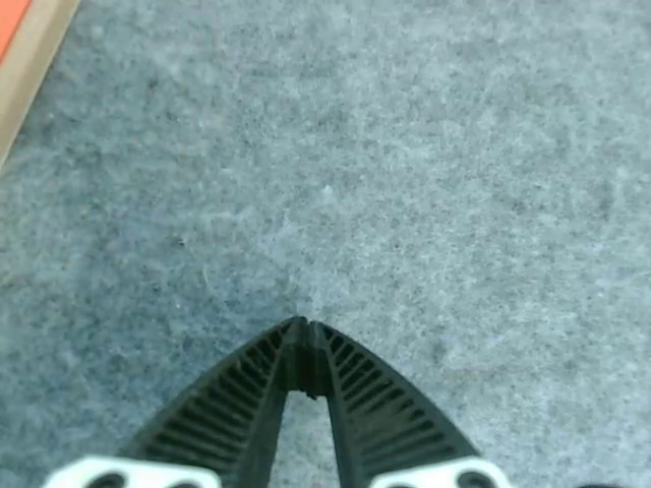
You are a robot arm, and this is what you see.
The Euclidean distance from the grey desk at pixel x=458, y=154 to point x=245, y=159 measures 2.9 inches.
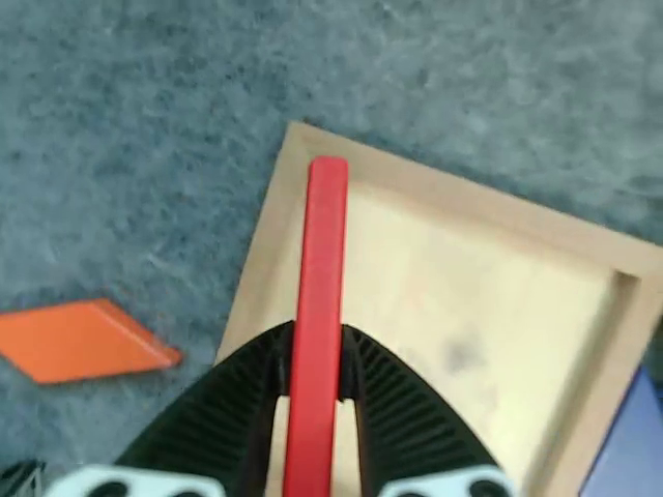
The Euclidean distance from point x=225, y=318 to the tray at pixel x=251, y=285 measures 0.8 inches.
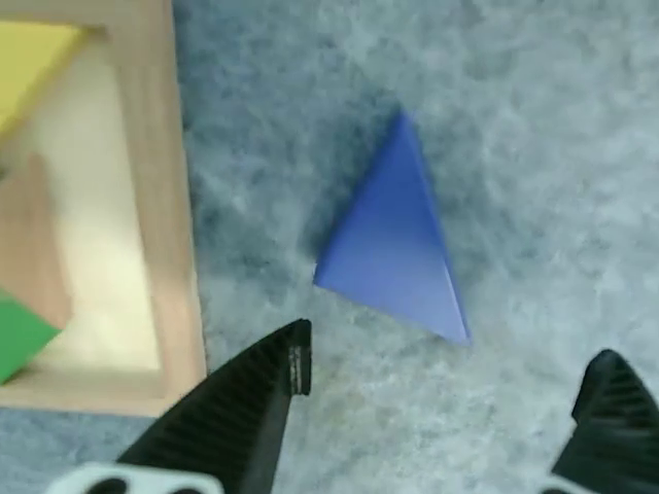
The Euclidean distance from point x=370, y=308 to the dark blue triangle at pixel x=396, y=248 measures 1.0 inches.
